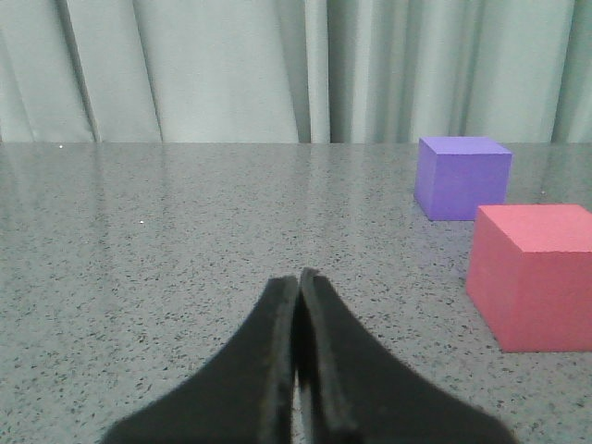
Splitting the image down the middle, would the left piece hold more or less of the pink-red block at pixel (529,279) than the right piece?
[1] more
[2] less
2
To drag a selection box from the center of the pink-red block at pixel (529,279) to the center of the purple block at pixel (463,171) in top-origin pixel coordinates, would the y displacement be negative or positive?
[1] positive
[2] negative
2
